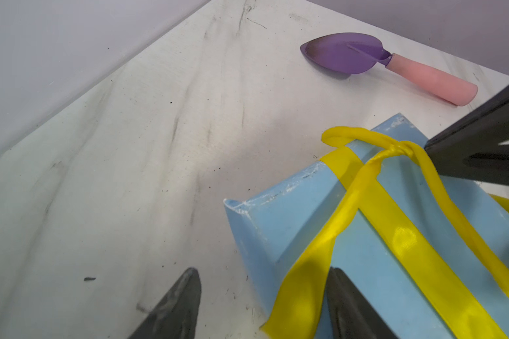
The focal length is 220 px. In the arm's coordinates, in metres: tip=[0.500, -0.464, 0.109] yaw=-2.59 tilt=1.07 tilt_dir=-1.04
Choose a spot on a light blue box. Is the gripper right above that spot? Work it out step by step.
Light blue box: pixel (275, 223)
Where the gripper would land: (267, 281)
Error right in the picture ~ 0.004 m
Error up in the picture ~ 0.023 m
Picture right, in the arm's axes = (cos(yaw), sin(yaw)) = (cos(-2.59), sin(-2.59)) = (-0.852, -0.524)
Picture up, in the arm's axes = (-sin(yaw), cos(yaw)) = (0.524, -0.852)
Move = error right * picture right + error up * picture up = 0.004 * (-0.852, -0.524) + 0.023 * (0.524, -0.852) = (0.009, -0.022) m
New position = tip + move = (0.500, -0.464) + (0.009, -0.022) = (0.509, -0.486) m
Distance to move = sqrt(0.009**2 + (-0.022)**2) = 0.024 m
Lined up (within 0.02 m)? 0.024 >= 0.02, so no
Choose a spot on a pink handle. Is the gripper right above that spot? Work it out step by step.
Pink handle: pixel (439, 82)
Where the gripper would land: (267, 281)
Error right in the picture ~ 0.203 m
Error up in the picture ~ 0.197 m
Picture right, in the arm's axes = (cos(yaw), sin(yaw)) = (cos(-2.59), sin(-2.59)) = (-0.852, -0.524)
Picture up, in the arm's axes = (-sin(yaw), cos(yaw)) = (0.524, -0.852)
Move = error right * picture right + error up * picture up = 0.203 * (-0.852, -0.524) + 0.197 * (0.524, -0.852) = (-0.070, -0.274) m
New position = tip + move = (0.500, -0.464) + (-0.070, -0.274) = (0.430, -0.738) m
Distance to move = sqrt((-0.070)**2 + (-0.274)**2) = 0.283 m
Lined up (within 0.02 m)? 0.283 >= 0.02, so no
